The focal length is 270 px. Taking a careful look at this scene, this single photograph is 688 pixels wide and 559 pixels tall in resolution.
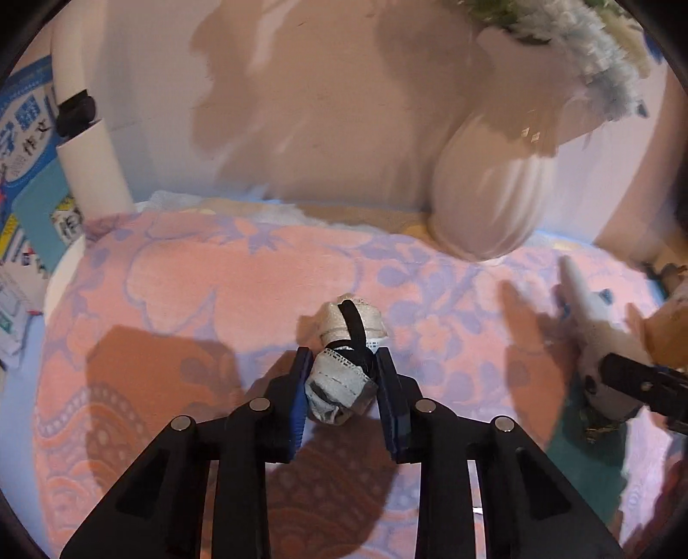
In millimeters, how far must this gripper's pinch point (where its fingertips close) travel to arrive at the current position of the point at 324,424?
36

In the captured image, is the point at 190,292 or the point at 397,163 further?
the point at 397,163

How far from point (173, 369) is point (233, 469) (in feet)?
0.26

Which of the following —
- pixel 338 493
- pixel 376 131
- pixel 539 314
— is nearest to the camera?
pixel 338 493

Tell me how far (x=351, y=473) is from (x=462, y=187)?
174mm

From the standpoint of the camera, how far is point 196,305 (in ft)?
0.42

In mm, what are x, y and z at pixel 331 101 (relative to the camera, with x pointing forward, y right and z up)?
(162, -7, 138)

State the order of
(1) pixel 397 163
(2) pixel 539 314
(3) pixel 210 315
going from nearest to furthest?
(3) pixel 210 315 < (2) pixel 539 314 < (1) pixel 397 163

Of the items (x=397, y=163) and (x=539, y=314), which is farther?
(x=397, y=163)

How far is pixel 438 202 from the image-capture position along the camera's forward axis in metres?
0.18

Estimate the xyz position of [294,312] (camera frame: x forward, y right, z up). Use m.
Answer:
(0.138, -0.024, -0.014)

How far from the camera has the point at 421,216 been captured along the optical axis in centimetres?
22.1

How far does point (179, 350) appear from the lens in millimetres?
112

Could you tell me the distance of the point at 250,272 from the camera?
147mm

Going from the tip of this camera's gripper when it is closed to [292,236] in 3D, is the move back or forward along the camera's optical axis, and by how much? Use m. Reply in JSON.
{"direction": "forward", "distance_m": 0.042}

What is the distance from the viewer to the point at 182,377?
10.5 cm

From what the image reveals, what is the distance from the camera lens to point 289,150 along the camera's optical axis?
193mm

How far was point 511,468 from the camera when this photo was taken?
0.04 meters

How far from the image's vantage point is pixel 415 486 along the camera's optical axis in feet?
0.29

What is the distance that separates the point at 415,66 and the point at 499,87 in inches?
2.56

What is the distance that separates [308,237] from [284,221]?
28 mm

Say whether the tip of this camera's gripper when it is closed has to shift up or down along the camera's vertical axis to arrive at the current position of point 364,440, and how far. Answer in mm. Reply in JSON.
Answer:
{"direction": "down", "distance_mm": 34}

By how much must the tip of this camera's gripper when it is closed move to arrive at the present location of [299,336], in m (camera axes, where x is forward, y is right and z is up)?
(0.000, -0.021, 0.010)

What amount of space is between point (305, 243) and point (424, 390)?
0.11 meters

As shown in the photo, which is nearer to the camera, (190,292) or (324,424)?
(324,424)

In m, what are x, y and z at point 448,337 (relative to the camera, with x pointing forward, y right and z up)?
(0.140, 0.062, -0.029)

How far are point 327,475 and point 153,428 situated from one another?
0.270 feet
